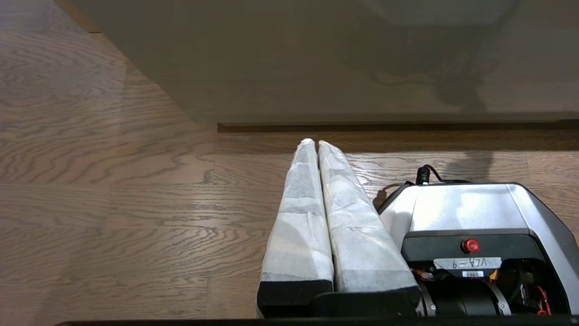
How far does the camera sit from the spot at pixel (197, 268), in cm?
Around 82.9 centimetres.
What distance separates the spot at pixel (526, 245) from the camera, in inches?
It's 22.9 inches away.
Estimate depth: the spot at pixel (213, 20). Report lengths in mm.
Maybe 446 millimetres.
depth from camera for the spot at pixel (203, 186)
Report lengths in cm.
Roughly 87.3 centimetres.
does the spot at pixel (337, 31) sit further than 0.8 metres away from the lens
No
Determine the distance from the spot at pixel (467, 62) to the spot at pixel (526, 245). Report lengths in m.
~0.376 metres
